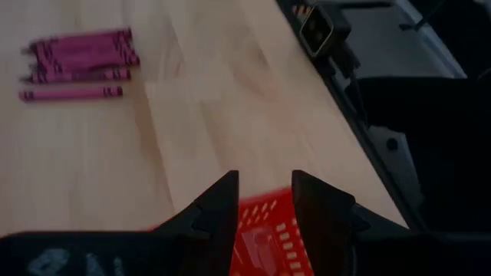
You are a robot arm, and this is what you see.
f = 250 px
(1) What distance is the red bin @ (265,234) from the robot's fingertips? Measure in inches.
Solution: ~4.3 inches
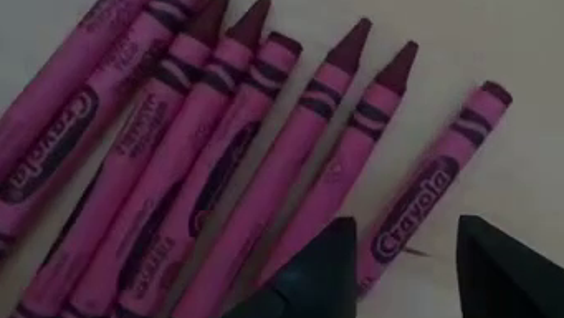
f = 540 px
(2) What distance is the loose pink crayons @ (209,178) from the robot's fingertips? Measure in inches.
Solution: ~1.8 inches
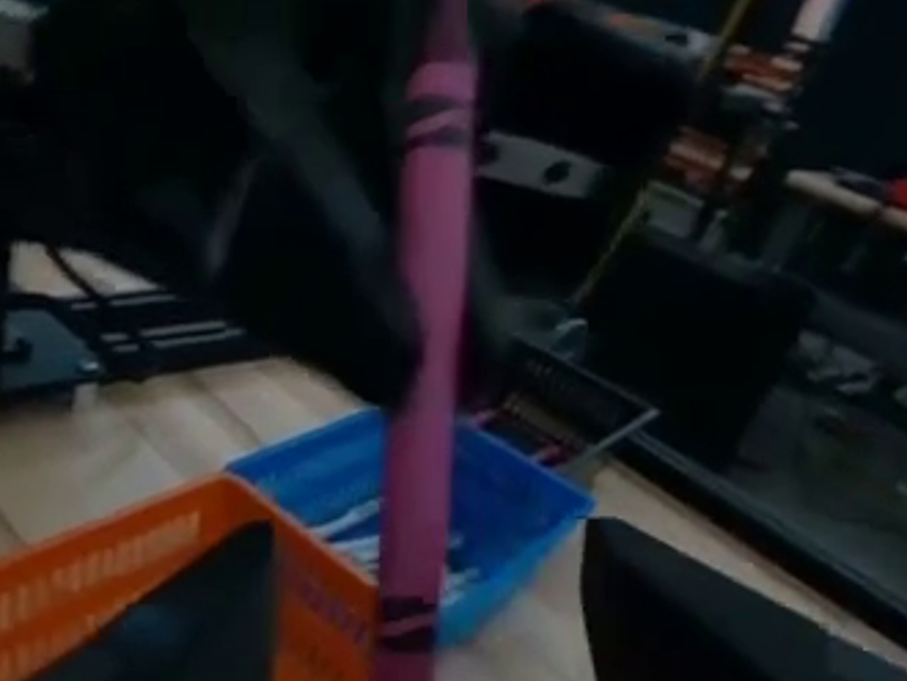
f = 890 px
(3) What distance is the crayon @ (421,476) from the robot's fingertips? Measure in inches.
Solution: ~0.4 inches
